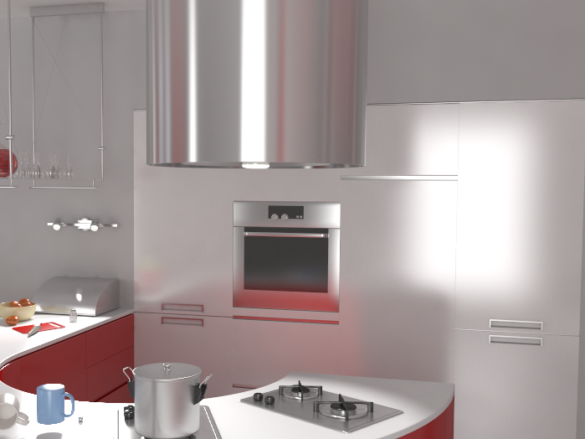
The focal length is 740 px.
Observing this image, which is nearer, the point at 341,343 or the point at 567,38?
the point at 567,38

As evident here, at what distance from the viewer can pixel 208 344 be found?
13.7 ft

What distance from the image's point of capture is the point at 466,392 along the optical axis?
392 centimetres

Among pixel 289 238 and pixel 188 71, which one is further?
pixel 289 238

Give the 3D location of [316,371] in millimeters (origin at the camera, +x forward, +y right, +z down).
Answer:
(4070, 132, 832)

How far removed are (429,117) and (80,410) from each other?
7.86ft

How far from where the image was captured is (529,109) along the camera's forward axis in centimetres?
380

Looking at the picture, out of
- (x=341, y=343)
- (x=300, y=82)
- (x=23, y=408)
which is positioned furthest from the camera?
(x=341, y=343)

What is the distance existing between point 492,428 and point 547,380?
1.22ft

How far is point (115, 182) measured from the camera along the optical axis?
427cm

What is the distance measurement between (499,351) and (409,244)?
0.71 metres

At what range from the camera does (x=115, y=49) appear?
13.9 feet

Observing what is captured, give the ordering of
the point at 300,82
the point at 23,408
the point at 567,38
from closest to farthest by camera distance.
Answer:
the point at 300,82 → the point at 23,408 → the point at 567,38

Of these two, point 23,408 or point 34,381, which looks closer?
point 23,408

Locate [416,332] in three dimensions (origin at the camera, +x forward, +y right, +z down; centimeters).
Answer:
(395, 65, 59)

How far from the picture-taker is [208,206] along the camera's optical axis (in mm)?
4161

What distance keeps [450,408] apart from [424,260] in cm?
144

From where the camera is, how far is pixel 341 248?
402cm

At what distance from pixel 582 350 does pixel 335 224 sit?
139 cm

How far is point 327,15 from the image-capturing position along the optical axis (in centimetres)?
194

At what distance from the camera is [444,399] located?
2.53m

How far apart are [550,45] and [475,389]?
1768mm

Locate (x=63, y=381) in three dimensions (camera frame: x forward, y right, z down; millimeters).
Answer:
(3465, -1094, 773)
